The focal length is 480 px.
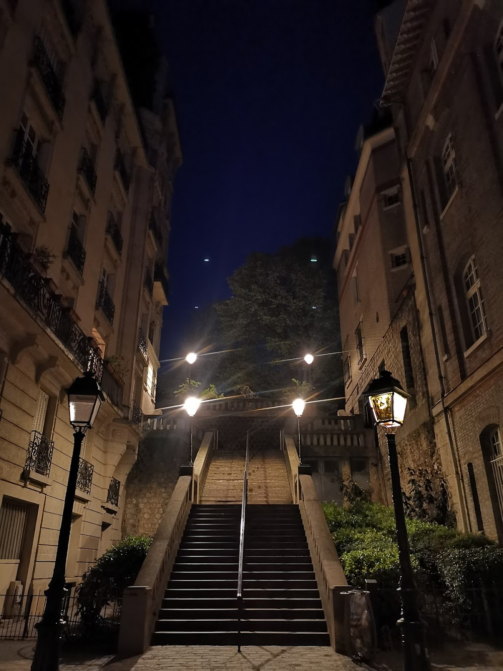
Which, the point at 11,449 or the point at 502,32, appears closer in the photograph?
the point at 11,449

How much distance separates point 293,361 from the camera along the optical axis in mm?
34062

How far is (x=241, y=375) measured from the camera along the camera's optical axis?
34.9 metres

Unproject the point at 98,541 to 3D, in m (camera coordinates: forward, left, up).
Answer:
(14.98, 4.80, -6.47)

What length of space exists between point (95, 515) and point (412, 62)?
1872 centimetres

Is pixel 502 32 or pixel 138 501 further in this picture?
pixel 138 501

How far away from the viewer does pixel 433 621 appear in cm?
842

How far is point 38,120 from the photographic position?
1286 cm

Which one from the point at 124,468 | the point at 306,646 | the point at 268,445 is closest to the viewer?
the point at 306,646

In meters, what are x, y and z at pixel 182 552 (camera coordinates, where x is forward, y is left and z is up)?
(11.34, 1.64, -5.15)

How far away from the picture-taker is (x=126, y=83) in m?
19.1

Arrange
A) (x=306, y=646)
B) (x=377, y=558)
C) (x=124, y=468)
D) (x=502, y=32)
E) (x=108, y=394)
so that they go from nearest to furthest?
1. (x=306, y=646)
2. (x=377, y=558)
3. (x=502, y=32)
4. (x=108, y=394)
5. (x=124, y=468)

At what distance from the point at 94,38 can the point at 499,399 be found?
1762cm

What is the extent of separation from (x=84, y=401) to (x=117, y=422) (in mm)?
9592

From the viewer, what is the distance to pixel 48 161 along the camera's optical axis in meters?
13.1

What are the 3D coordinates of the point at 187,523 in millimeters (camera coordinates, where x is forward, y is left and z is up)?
(12727, 1698, -5021)

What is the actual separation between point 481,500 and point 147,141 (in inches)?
856

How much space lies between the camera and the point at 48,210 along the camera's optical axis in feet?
42.1

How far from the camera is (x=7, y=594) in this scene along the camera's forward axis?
973 centimetres

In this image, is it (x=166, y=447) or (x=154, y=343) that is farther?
(x=154, y=343)

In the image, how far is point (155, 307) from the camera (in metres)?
26.1

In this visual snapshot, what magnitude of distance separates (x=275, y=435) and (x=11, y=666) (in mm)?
16675

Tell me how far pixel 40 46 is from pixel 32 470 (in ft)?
36.0
